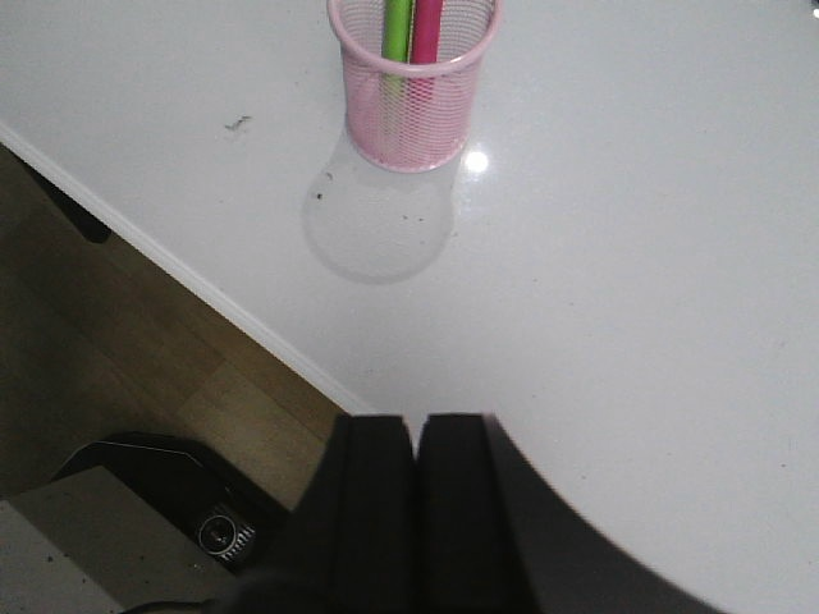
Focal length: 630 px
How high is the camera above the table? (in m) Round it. 0.35 meters
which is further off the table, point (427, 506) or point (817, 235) point (427, 506)
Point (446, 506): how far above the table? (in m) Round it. 0.26 meters
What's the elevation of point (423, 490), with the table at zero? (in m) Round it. 0.25 meters
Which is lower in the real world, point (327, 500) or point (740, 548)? point (740, 548)
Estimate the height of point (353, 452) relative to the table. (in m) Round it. 0.25 meters
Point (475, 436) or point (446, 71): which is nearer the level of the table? point (446, 71)
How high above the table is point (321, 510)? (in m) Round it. 0.26 meters
